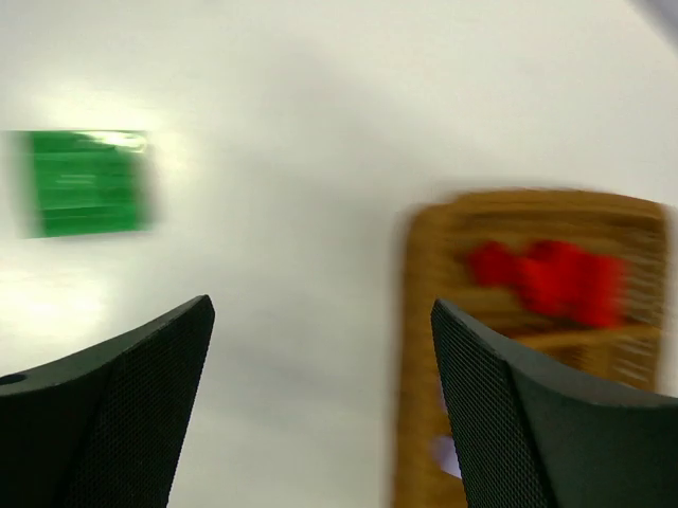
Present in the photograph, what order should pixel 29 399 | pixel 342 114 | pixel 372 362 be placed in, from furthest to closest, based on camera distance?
1. pixel 372 362
2. pixel 342 114
3. pixel 29 399

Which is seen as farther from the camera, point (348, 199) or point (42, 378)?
point (348, 199)

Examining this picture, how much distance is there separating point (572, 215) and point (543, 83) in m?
0.137

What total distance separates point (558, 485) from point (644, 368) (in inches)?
18.33

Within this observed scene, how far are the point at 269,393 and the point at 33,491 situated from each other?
27.9cm

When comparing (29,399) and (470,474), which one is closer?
(29,399)

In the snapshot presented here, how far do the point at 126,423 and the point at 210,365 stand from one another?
237 mm

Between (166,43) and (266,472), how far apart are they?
0.337 m

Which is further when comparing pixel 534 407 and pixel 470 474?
pixel 470 474

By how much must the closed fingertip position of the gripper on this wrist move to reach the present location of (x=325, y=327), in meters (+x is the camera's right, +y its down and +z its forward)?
(-0.004, 0.042, 0.199)

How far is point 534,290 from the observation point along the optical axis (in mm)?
376

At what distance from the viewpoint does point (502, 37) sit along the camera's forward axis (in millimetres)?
388

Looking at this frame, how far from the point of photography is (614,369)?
0.456 metres

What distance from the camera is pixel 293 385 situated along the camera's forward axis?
1.121 ft

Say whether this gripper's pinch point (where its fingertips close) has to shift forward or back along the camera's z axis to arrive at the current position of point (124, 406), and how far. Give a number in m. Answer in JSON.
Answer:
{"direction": "back", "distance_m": 0.060}

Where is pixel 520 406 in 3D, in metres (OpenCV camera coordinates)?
(0.035, 0.029, 0.079)

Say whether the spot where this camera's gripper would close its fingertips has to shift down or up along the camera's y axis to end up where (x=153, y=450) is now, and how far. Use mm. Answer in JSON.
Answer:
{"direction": "down", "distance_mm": 31}

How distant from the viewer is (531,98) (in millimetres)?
405

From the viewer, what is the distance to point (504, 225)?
0.394 meters

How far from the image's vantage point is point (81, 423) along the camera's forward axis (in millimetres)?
74

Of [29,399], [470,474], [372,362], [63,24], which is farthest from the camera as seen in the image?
[372,362]

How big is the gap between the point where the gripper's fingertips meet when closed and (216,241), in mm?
185

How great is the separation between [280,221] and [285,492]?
227mm

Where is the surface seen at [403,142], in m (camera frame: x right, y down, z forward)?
(0.057, -0.099, 0.360)

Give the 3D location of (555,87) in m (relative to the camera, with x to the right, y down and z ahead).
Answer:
(0.221, -0.172, 0.416)

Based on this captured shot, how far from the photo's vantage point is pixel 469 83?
37.9 centimetres

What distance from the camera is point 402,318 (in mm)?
360
